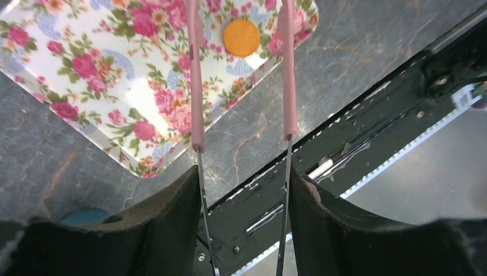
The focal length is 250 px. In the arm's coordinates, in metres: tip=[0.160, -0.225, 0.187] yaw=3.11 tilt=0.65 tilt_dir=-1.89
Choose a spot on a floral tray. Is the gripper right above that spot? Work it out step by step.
Floral tray: pixel (93, 53)
Where the gripper would land: (217, 120)
Offset right in the picture ≈ -0.129 m
Offset up in the picture ≈ 0.078 m
Picture right, in the arm's axes = (cos(yaw), sin(yaw)) = (cos(3.11), sin(3.11)) = (-1.000, 0.032)
Picture up, in the arm's axes = (-sin(yaw), cos(yaw)) = (-0.032, -1.000)
Move = offset right × picture right + offset up × picture up = -0.129 × (-1.000, 0.032) + 0.078 × (-0.032, -1.000) = (0.127, -0.082) m
New position = tip + move = (0.160, -0.225) + (0.127, -0.082) = (0.287, -0.307) m
Distance to move = √(0.127² + (-0.082)²) = 0.151 m
Lined up (within 0.02 m)? 0.151 ≥ 0.02, so no
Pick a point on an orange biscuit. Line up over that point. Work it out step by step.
Orange biscuit: pixel (240, 33)
Where the gripper would land: (217, 120)
Offset right in the picture ≈ 0.031 m
Offset up in the picture ≈ 0.100 m
Picture right, in the arm's axes = (cos(yaw), sin(yaw)) = (cos(3.11), sin(3.11)) = (-1.000, 0.032)
Picture up, in the arm's axes = (-sin(yaw), cos(yaw)) = (-0.032, -1.000)
Move = offset right × picture right + offset up × picture up = 0.031 × (-1.000, 0.032) + 0.100 × (-0.032, -1.000) = (-0.034, -0.099) m
New position = tip + move = (0.160, -0.225) + (-0.034, -0.099) = (0.126, -0.324) m
Distance to move = √((-0.034)² + (-0.099)²) = 0.105 m
Lined up before moving (within 0.02 m)? 0.105 ≥ 0.02, so no
